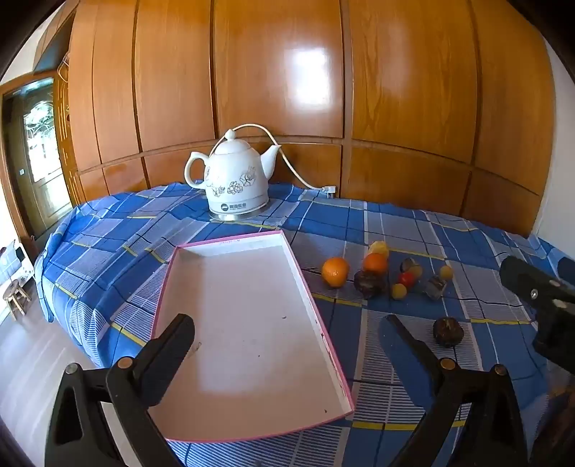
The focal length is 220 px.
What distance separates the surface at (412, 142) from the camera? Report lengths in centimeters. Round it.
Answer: 46 centimeters
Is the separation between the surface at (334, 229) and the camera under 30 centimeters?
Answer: Nope
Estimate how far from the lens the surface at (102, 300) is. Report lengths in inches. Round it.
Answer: 10 inches
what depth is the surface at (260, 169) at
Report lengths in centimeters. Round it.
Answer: 46 centimeters
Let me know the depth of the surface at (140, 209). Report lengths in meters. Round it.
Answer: 0.60 meters
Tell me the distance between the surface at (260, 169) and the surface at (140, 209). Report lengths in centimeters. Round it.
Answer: 44 centimeters
